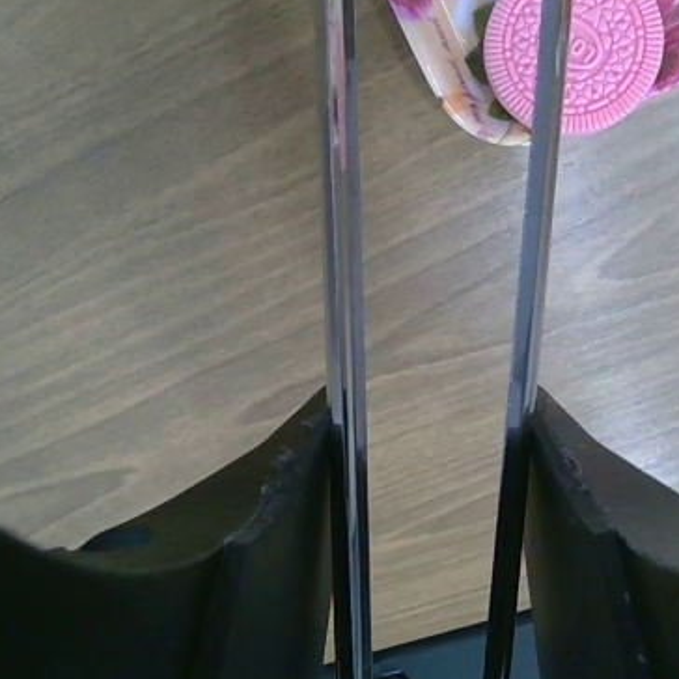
### Assuming x increases rightward, does the pink cookie at (616, 32) have a larger x-coordinate than the image's centre pixel?
A) yes B) no
A)

### Imagine wiping the image blank with a sideways stroke beginning at the left border. Does the pink cookie at (616, 32) vanish ahead of the centre point?
A) no B) yes
A)

